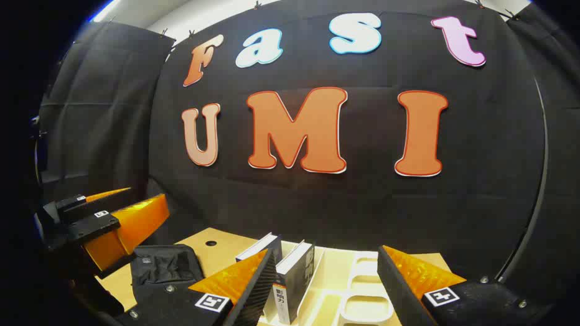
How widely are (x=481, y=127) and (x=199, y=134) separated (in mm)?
1155

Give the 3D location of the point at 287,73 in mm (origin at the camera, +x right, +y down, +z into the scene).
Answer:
(-18, -365, 651)

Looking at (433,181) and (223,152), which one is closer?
(433,181)

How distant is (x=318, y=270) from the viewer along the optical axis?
487 mm

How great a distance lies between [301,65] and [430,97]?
1.474ft

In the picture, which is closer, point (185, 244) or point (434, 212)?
point (434, 212)

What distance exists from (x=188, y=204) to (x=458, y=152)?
1.308m

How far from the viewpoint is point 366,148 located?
58.7cm

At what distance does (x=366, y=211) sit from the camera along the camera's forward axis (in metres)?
0.640

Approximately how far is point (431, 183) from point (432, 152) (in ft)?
0.401

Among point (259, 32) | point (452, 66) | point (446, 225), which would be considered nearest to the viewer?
point (452, 66)

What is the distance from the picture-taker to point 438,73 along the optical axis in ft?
1.451

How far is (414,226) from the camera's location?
58.3 cm

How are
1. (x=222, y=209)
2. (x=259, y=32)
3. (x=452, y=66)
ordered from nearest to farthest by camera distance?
(x=452, y=66) → (x=259, y=32) → (x=222, y=209)

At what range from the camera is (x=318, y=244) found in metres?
0.758

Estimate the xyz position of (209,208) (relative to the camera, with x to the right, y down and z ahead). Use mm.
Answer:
(-432, 262, 969)

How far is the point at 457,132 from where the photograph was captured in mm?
459

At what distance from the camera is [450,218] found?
1.701 ft

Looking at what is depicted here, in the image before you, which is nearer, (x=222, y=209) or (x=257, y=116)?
(x=257, y=116)

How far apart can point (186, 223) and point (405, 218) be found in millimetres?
1216

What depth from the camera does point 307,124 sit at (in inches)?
25.29

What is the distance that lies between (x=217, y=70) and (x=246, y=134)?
39.5 centimetres

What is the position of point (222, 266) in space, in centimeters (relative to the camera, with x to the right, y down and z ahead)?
(-27.9, 44.7, 64.8)
